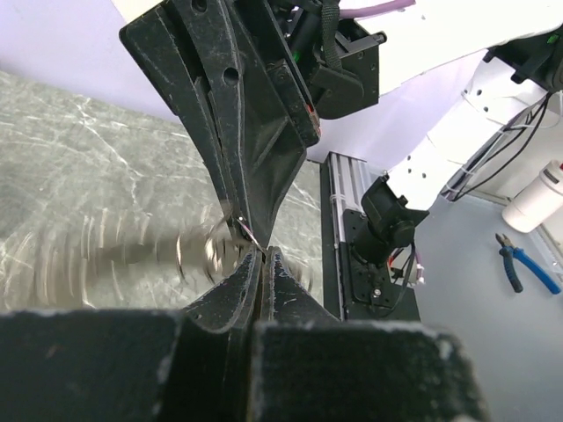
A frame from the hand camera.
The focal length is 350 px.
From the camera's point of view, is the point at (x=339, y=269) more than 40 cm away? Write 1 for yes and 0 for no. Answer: 1
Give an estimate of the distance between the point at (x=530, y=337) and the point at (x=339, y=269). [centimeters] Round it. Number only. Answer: 35
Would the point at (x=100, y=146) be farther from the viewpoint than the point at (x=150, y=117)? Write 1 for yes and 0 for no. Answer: 0
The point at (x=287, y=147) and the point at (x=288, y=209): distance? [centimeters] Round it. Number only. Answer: 42
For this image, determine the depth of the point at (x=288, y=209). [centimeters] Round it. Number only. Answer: 62
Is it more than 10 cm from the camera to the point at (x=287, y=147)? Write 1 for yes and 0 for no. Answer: 1
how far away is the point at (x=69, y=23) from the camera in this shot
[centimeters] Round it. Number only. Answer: 63
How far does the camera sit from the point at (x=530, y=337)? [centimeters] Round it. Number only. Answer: 57
